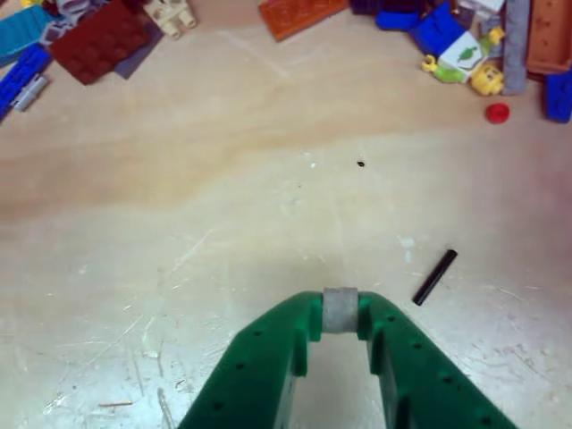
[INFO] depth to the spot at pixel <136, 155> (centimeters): 19.2
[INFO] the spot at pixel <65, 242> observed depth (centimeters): 18.8
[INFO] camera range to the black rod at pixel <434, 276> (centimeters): 17.4
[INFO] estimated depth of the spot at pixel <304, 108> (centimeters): 19.1
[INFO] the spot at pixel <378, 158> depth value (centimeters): 18.5
